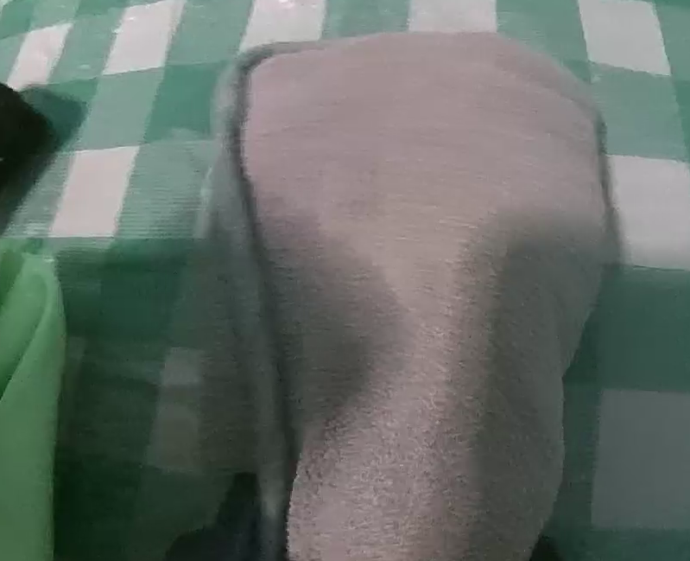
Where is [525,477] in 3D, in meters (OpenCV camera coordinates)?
(0.032, 0.034, 0.086)

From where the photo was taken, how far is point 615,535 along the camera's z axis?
0.352ft

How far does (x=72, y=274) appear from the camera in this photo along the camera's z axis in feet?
0.536

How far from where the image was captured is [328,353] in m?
0.110

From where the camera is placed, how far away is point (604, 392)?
0.121 meters

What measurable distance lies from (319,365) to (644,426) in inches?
3.26

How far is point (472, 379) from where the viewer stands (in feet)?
0.297

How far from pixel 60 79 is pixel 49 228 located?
0.071 m

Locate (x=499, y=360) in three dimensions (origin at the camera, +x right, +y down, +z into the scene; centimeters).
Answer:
(2.8, 1.4, 9.2)

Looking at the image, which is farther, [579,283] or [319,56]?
[319,56]

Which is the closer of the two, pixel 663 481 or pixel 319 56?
pixel 663 481

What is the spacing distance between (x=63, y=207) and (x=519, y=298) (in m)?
0.157

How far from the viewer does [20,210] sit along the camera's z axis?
177 mm

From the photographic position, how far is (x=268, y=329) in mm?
121

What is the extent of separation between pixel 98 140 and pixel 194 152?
0.144 ft

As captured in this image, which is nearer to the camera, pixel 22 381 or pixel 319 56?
pixel 22 381

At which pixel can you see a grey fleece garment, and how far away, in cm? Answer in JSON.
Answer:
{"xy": [413, 315], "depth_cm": 10.2}

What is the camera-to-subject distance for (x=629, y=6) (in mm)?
155
